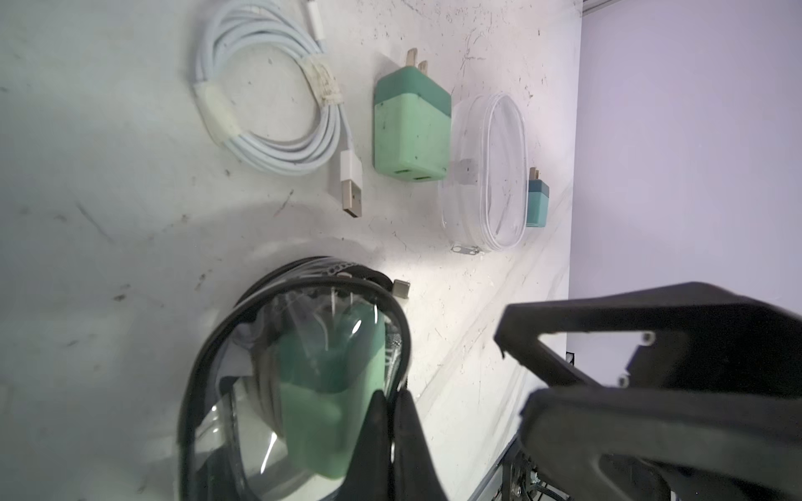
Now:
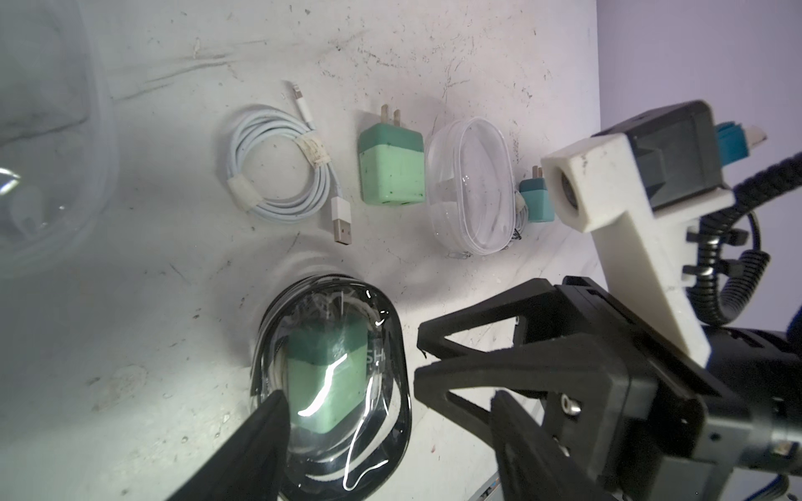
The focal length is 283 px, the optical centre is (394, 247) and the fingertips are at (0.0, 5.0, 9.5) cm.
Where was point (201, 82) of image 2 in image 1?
out of view
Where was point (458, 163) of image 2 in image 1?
[485, 141]
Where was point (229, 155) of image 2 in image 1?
[203, 47]
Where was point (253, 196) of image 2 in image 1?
[233, 122]
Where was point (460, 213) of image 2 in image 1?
[481, 200]
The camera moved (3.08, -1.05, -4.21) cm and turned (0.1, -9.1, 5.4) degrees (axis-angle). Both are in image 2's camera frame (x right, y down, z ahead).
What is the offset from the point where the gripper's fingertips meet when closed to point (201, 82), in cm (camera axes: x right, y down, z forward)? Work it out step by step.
In image 1: out of view, so can't triangulate
Depth ≈ 13.8 cm
Right of the camera ≈ -9.4 cm
Down from the camera ≈ -7.5 cm
From the fingertips = (right, down, depth) − fingertips = (-9.4, -7.5, 13.8) − (0.0, 5.0, 9.5) = (-9.4, -12.5, 4.3) cm
If I closed now, would that point be between the fingertips? no
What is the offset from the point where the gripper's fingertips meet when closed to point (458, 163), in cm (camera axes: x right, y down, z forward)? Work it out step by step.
In image 1: (485, 141)
Lens distortion: small
With the camera's turn undone = (485, 141) rotated by (-0.1, 9.1, -5.4) degrees = (526, 124)
Disparity in x = 526 − 458 = 68 px
Pixels from centre = 526 − 394 = 132 px
Depth = (focal length × move right − pixels from centre × move ahead) / disparity = (283 × 3.08 − 132 × (-4.21)) / 68 = (871.64 − (-555.72)) / 68 = 1427.36 / 68 = 21.0 cm
Right of the camera ≈ 4.8 cm
Down from the camera ≈ -5.8 cm
From the fingertips = (right, down, depth) − fingertips = (4.8, -5.8, 21.0) − (0.0, 5.0, 9.5) = (4.8, -10.8, 11.5) cm
If I closed now, would that point be between the fingertips? no
